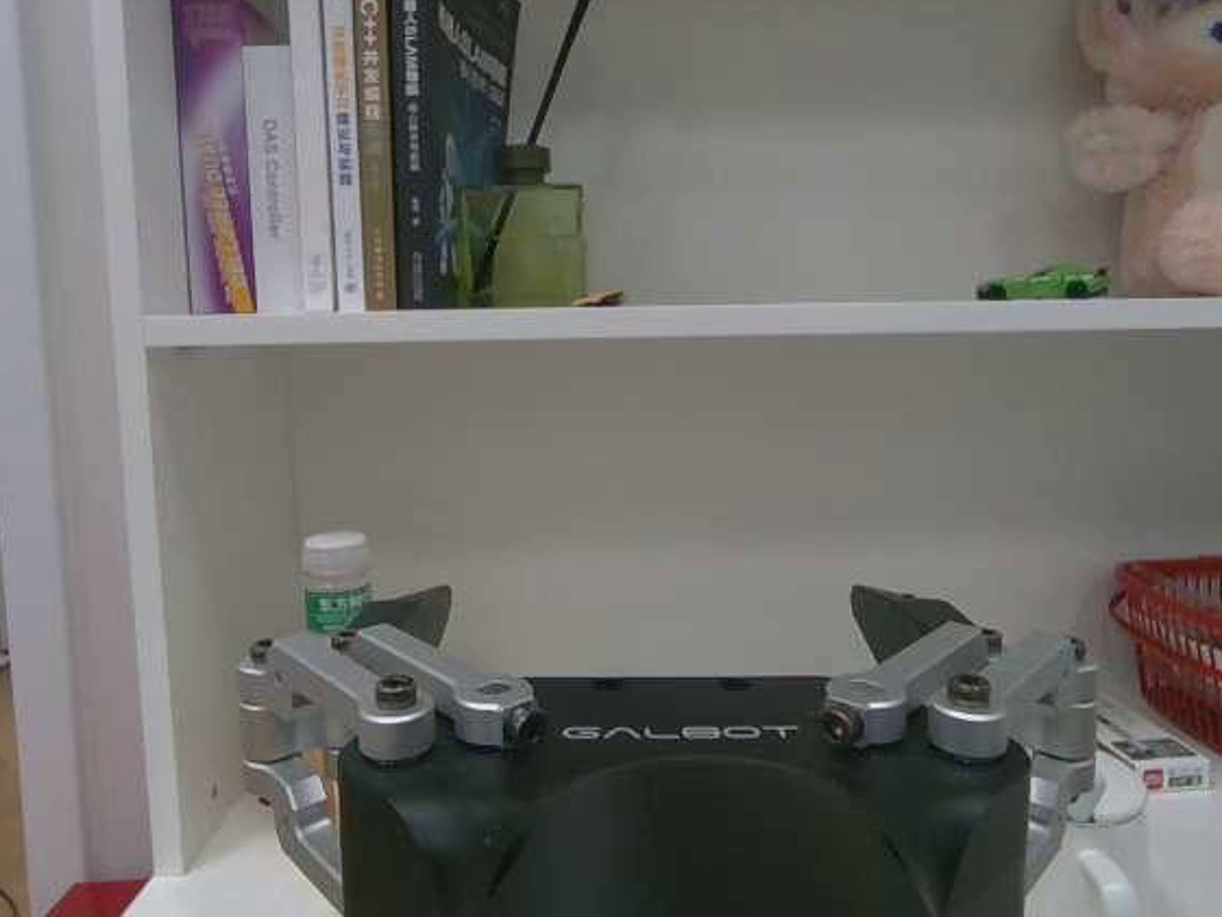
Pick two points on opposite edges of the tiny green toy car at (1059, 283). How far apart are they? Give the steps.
True span ≈ 7.4 cm
Edge pixels: (985, 283), (1107, 283)
Span in pixels = 1107 − 985 = 122 px
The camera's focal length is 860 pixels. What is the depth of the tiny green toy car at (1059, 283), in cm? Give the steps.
Depth = focal length × true span / span in pixels = 860 × 7.4 / 122 = 52.2 cm
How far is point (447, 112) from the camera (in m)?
0.574
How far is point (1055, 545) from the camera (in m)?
0.766
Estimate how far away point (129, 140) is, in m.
0.480
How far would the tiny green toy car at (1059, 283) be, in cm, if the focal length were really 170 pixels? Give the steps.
Depth = focal length × true span / span in pixels = 170 × 7.4 / 122 = 10.3 cm
